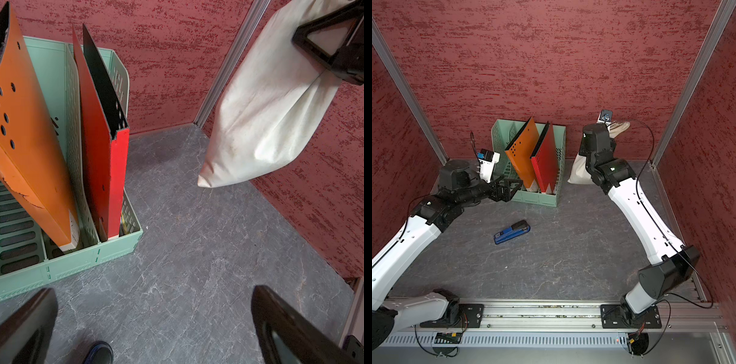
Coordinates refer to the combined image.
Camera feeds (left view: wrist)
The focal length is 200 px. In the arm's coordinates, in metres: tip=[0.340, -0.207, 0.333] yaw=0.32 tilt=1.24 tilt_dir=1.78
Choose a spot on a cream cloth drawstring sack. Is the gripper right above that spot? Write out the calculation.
Cream cloth drawstring sack: at (265, 120)
Where the gripper would land: (95, 354)
Error right in the image ≈ 0.139 m
Error up in the image ≈ 0.191 m
Image right, in the arm's axes = (cos(yaw), sin(yaw)) = (cos(0.32), sin(0.32)) = (0.949, 0.315)
Image up, in the arm's axes = (-sin(yaw), cos(yaw)) = (-0.315, 0.949)
Move = error right * image right + error up * image up = 0.139 * (0.949, 0.315) + 0.191 * (-0.315, 0.949) = (0.072, 0.225) m
Goal = tip + move = (0.340, -0.207) + (0.072, 0.225) = (0.412, 0.018) m
Length of the move = sqrt(0.072^2 + 0.225^2) = 0.236 m
Lined up (within 0.02 m)? 0.236 >= 0.02, so no
